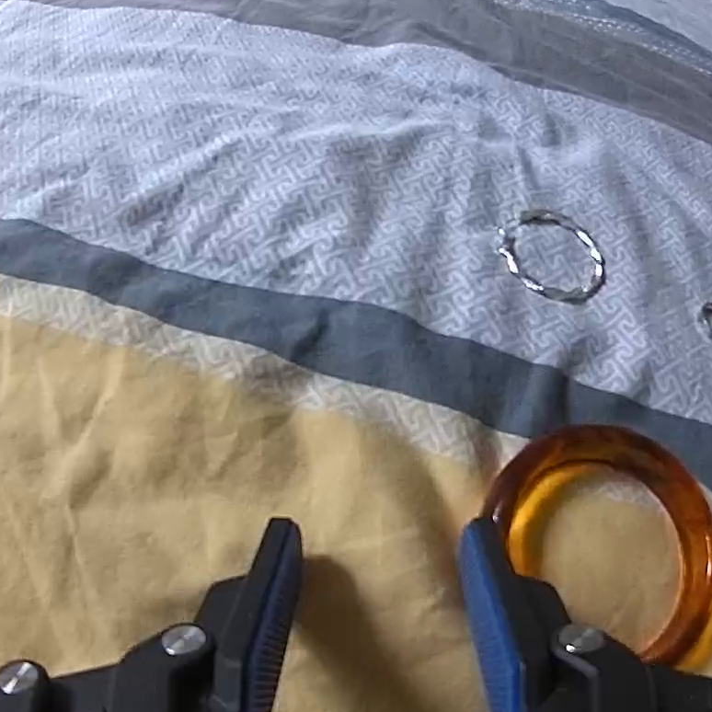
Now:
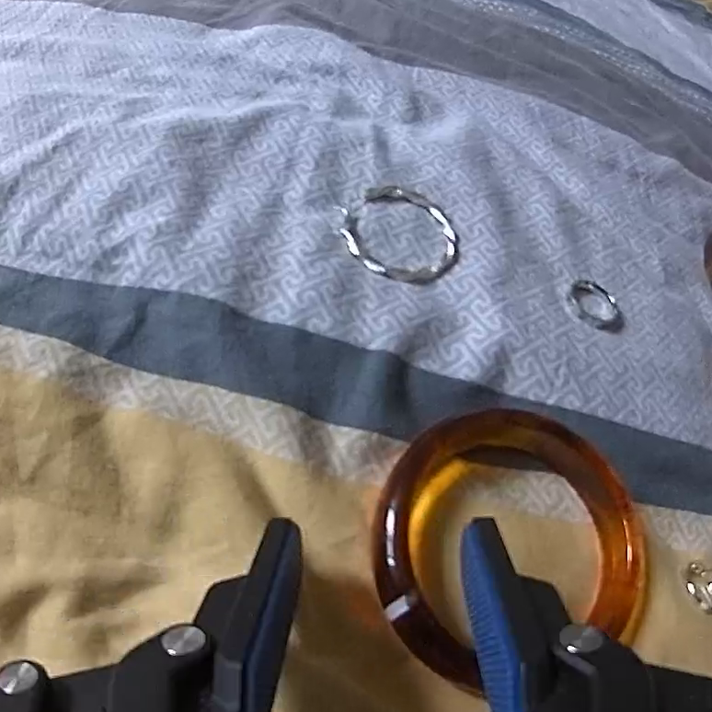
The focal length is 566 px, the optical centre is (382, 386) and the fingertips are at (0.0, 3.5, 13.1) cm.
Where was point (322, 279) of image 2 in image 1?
[490, 295]
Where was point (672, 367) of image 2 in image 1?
out of view
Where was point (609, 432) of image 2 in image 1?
out of view
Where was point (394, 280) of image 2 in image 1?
[551, 298]
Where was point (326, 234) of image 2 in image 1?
[487, 253]
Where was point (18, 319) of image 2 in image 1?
[197, 323]
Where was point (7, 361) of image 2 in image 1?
[191, 362]
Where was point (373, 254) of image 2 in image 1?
[530, 273]
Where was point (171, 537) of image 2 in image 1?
[359, 532]
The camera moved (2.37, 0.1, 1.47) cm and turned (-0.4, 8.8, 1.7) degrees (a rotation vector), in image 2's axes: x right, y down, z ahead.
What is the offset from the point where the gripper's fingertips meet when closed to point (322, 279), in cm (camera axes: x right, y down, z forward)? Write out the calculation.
Same point in image 1: (490, 295)
Lens distortion: small
With the camera's turn undone = (490, 295) rotated by (0.4, -8.8, -1.7) degrees = (399, 291)
Disparity in x = 399 − 322 = 77 px
Pixels from centre = 399 − 382 = 17 px
Depth = (focal length × move right − pixels from centre × move ahead) ÷ disparity = (566 × 2.37 − 17 × 1.47) ÷ 77 = (1341.42 − 24.99) ÷ 77 = 1316.43 ÷ 77 = 17.1 cm
Right of the camera = (x − centre x) × depth ÷ focal length = (322 − 382) × 17.1 ÷ 566 = -1.8 cm
Down from the camera = (y − centre y) × depth ÷ focal length = (279 − 386) × 17.1 ÷ 566 = -3.2 cm
From the fingertips = (right, down, depth) − fingertips = (-1.8, -3.2, 17.1) − (0.0, 3.5, 13.1) = (-1.8, -6.7, 4.0) cm
Between the fingers? no
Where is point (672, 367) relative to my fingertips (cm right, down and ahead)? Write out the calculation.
Same point in image 1: out of view, so can't triangulate
Estimated depth ≈ 19.2 cm
Right of the camera ≈ 10.9 cm
Down from the camera ≈ -0.7 cm
From the fingertips = (right, down, depth) − fingertips = (10.9, -0.7, 19.2) − (0.0, 3.5, 13.1) = (10.9, -4.2, 6.1) cm
Between the fingers? no
